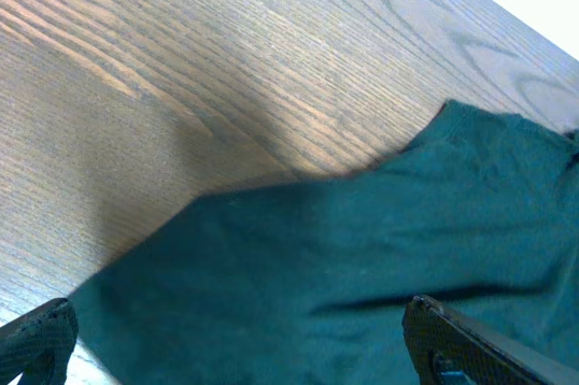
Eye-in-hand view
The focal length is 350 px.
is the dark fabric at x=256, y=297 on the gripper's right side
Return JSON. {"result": true}
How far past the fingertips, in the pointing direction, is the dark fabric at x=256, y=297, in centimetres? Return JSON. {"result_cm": 11.5}
